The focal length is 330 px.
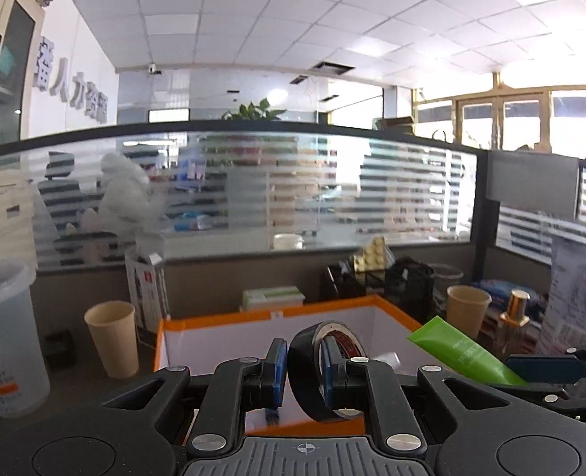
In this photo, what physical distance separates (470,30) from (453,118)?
79.19 inches

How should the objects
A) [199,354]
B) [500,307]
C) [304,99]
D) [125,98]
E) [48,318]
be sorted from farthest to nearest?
[304,99] → [125,98] → [500,307] → [48,318] → [199,354]

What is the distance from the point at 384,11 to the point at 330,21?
616 mm

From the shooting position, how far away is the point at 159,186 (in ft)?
1.591

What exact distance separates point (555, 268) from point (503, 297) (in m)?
0.219

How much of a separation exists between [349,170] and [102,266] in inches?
17.71

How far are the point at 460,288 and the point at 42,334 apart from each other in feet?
2.394

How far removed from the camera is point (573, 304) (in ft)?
0.937

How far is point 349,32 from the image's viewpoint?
10.594 feet

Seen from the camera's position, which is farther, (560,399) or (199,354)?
(199,354)

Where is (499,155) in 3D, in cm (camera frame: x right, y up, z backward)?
(46.1, 19.7, -63.1)

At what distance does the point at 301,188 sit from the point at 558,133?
414.4 centimetres

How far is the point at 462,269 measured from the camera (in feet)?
2.287

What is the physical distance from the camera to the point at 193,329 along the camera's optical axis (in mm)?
370

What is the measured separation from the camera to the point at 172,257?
0.513 metres

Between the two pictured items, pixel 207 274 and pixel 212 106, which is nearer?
pixel 207 274

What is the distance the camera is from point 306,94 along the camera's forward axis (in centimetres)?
513.9

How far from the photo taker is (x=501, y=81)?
11.740 feet

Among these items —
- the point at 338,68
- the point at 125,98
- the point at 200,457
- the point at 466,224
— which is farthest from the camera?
the point at 338,68

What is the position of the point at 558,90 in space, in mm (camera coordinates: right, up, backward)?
(3184, 1903, -2791)

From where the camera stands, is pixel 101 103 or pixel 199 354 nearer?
pixel 199 354

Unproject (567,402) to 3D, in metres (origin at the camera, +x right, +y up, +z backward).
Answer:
(0.132, -0.076, -0.103)

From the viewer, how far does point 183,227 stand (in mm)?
509
